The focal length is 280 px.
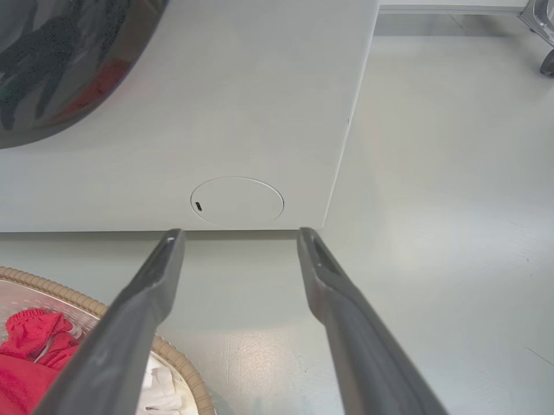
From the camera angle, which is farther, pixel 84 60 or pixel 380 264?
pixel 380 264

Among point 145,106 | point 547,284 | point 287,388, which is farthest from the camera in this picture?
point 547,284

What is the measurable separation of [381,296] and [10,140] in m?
0.43

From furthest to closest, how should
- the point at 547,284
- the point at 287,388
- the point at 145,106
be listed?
the point at 547,284
the point at 287,388
the point at 145,106

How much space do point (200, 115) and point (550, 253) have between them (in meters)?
0.50

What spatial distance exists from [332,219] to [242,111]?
0.26m

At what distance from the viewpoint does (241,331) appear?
0.35 metres

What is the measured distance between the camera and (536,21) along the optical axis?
0.72 m

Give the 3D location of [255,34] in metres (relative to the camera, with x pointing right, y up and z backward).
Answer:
(-0.015, 0.117, -0.199)

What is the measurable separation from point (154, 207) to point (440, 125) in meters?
0.55

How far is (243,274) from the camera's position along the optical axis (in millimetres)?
396

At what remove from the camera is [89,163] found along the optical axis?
0.910 ft

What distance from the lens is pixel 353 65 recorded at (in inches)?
8.76

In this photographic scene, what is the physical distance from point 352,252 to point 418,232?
0.351 feet

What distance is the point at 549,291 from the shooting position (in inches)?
14.96

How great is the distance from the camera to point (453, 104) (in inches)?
25.04

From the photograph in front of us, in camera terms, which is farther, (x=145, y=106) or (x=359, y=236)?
(x=359, y=236)

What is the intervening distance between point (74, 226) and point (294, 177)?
314 millimetres

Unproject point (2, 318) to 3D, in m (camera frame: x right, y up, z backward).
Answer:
(-0.279, -0.112, -0.248)

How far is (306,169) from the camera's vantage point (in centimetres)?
30.2

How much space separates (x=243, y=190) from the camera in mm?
323

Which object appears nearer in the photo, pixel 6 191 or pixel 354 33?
pixel 354 33

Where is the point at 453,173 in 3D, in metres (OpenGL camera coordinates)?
(0.298, 0.057, -0.513)
